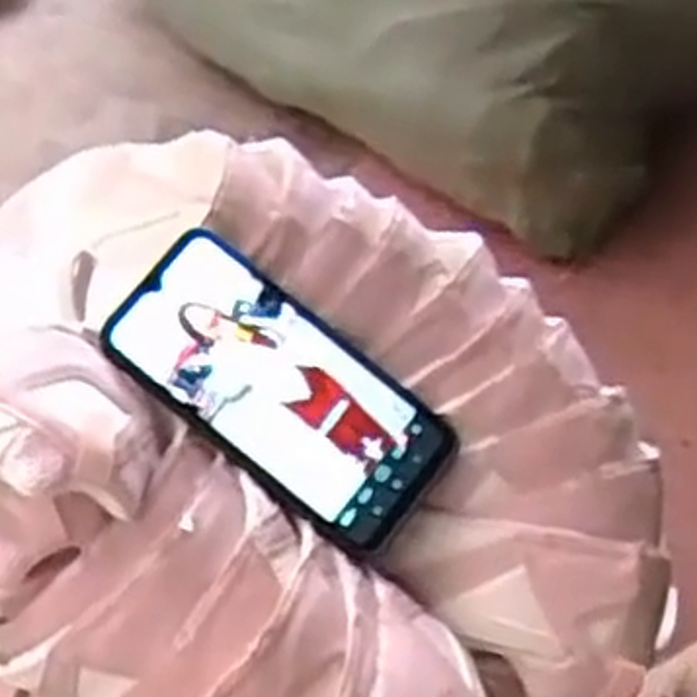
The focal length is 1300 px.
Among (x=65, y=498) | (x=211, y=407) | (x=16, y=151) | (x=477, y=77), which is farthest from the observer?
(x=16, y=151)

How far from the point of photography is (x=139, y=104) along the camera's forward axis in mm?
1421

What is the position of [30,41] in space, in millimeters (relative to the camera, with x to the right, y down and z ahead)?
(-366, -351, 1487)

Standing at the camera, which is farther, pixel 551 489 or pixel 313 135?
pixel 313 135

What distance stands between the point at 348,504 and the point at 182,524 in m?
0.09

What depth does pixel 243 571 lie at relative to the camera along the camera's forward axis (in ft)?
1.81

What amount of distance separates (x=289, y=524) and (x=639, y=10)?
739 millimetres

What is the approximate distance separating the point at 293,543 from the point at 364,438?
65 mm

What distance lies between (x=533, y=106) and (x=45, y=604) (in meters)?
0.76

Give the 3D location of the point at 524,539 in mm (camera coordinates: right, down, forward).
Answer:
(84, 92, 624)

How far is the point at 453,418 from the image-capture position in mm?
632

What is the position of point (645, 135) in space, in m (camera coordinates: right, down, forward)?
(0.281, -0.202, 1.260)

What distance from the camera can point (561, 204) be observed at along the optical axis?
124.5cm

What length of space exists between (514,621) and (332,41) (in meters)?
0.75

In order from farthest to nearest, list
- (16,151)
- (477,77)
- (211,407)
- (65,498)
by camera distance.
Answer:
(16,151) → (477,77) → (211,407) → (65,498)

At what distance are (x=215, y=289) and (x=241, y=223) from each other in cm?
4.1

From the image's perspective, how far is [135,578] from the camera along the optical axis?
537mm

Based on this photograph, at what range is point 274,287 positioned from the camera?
2.026 feet

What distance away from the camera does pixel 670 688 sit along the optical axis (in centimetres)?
34.5

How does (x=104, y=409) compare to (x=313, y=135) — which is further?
(x=313, y=135)

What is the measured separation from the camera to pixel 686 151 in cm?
128.8

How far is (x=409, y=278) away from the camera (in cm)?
65.5

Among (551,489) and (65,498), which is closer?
(65,498)
